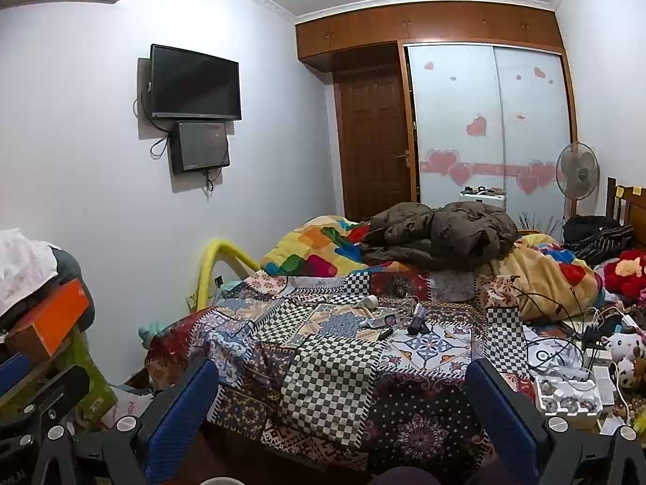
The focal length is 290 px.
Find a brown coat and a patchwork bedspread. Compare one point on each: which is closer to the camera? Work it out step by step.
Brown coat: at (465, 234), depth: about 78.5 cm
Patchwork bedspread: at (312, 384), depth: about 61.8 cm
Comparison: 61.8 < 78.5
Answer: patchwork bedspread
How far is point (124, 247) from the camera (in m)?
1.103
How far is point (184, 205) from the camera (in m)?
1.423
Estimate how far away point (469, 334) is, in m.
0.654
